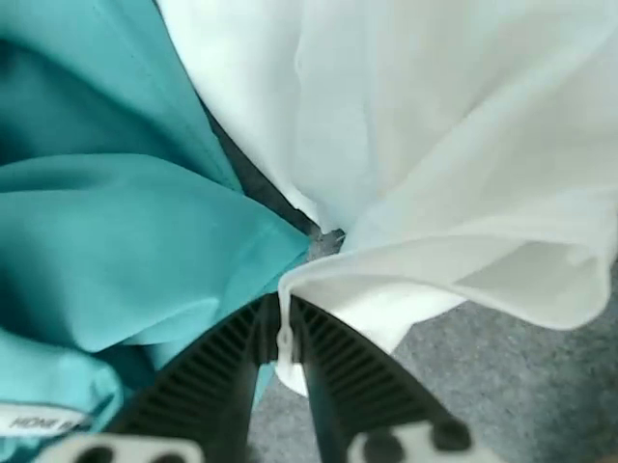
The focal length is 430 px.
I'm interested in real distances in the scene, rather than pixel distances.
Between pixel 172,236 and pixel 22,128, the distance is 71 millimeters.
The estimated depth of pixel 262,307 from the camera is 123 millimeters.
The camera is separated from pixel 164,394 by 89 millimeters.
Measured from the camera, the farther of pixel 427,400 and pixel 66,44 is pixel 66,44.
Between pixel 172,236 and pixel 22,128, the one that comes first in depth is pixel 172,236.
